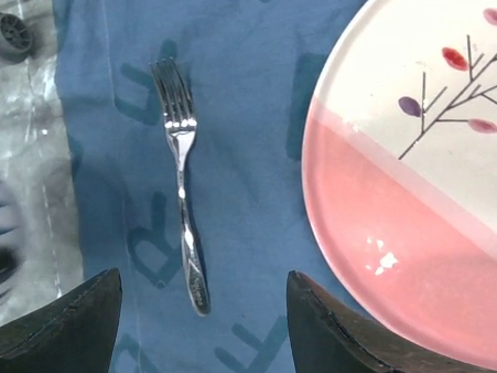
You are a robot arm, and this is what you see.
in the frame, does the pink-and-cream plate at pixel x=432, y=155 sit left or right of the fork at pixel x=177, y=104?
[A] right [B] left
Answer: A
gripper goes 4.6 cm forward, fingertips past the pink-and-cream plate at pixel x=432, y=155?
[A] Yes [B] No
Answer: B
